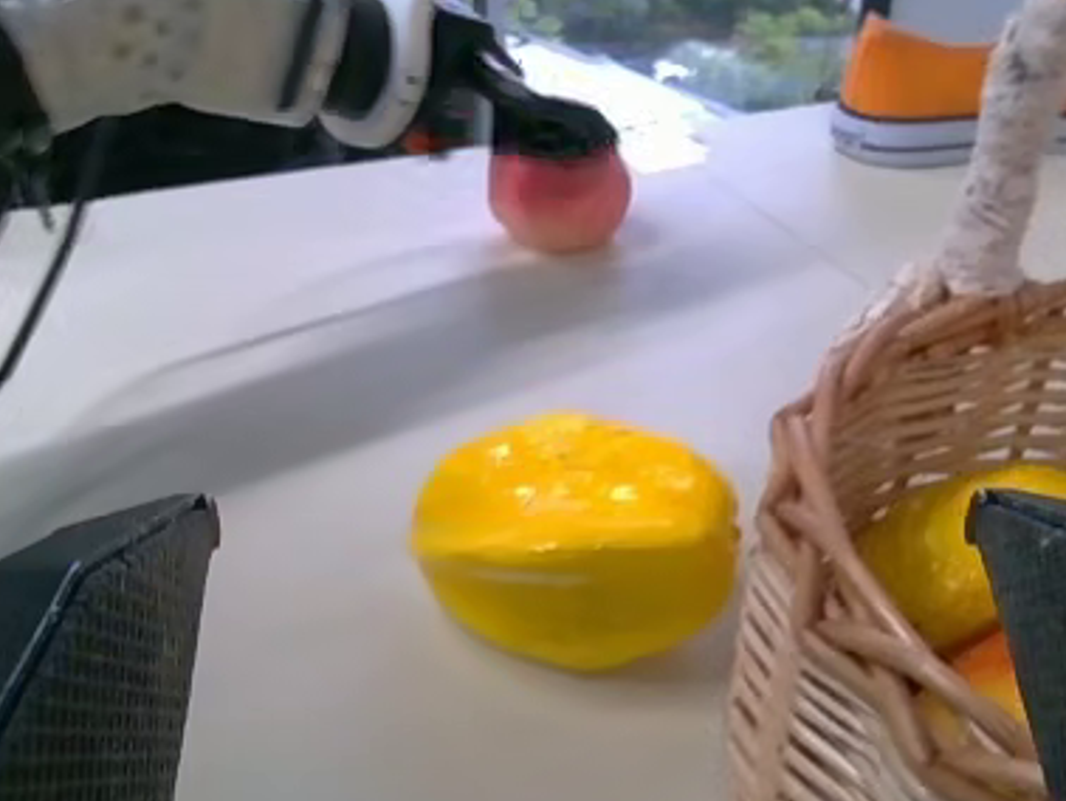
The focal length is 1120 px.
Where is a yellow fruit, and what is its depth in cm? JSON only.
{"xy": [576, 542], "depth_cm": 27.8}
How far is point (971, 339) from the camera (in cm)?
28.1
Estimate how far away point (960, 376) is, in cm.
28.5
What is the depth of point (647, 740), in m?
0.286
